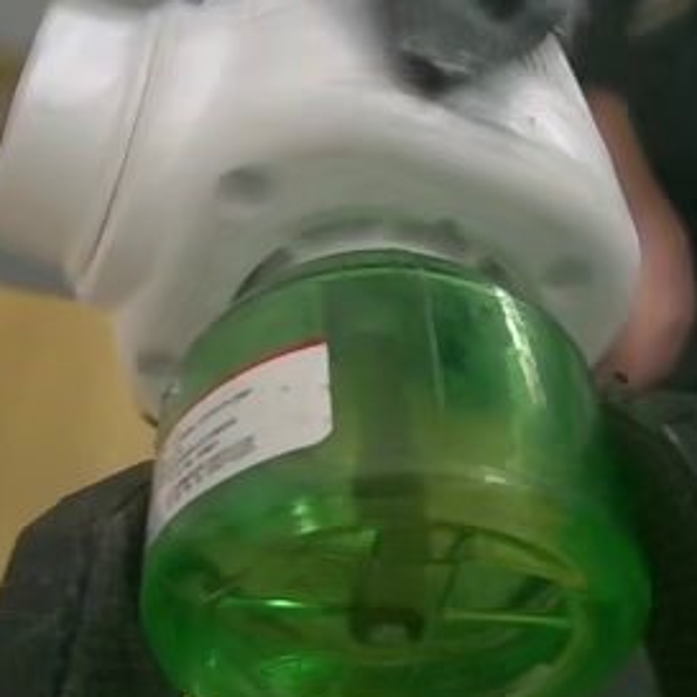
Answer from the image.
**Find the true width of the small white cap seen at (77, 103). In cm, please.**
Roughly 1.1 centimetres.

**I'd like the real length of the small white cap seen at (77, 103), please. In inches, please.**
Roughly 1.1 inches.

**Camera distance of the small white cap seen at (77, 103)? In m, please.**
Roughly 0.097 metres.

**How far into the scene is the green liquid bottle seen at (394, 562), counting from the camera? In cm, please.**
Roughly 7.8 centimetres.

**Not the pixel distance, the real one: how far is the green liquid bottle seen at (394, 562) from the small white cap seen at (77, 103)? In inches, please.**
Roughly 2.1 inches.

